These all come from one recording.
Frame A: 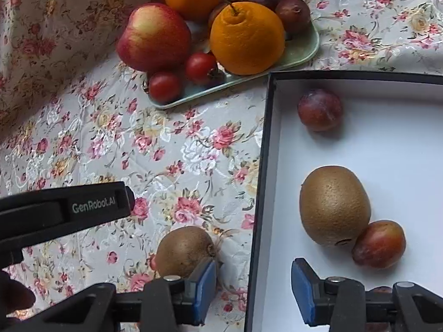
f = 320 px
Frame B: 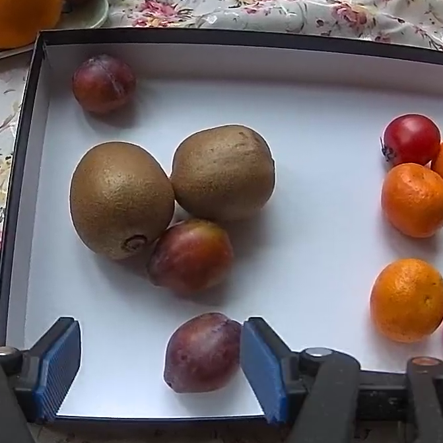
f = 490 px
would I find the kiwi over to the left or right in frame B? left
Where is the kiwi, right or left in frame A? right
